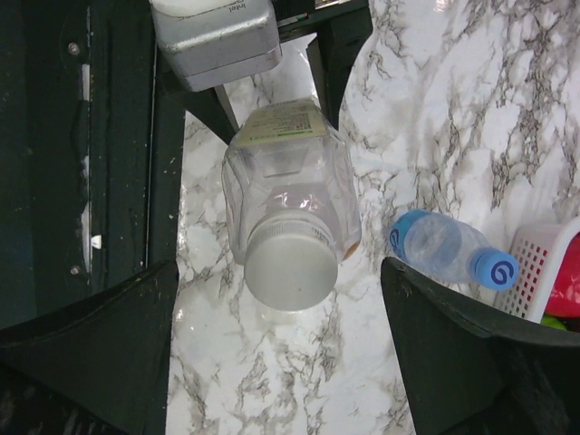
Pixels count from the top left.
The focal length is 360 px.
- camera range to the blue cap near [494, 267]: 274 millimeters
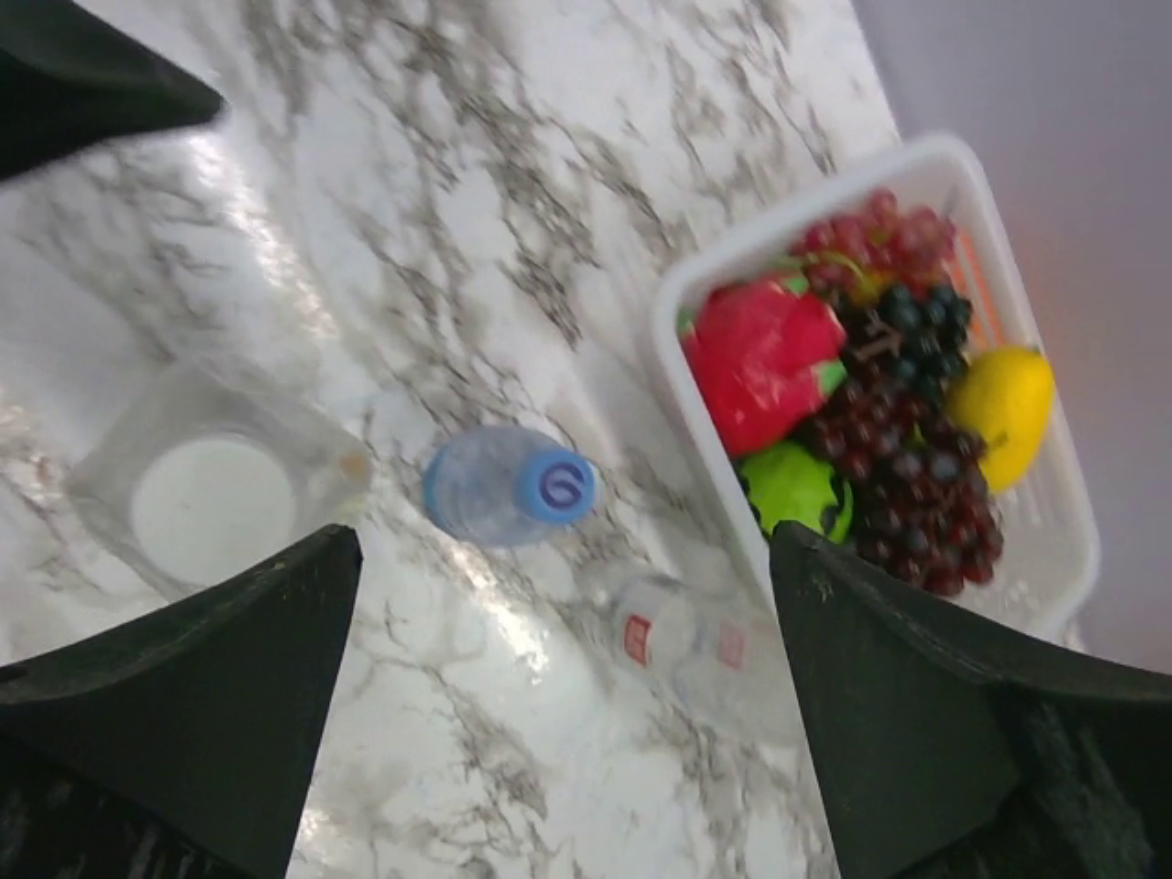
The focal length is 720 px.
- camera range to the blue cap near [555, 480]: 289 millimeters
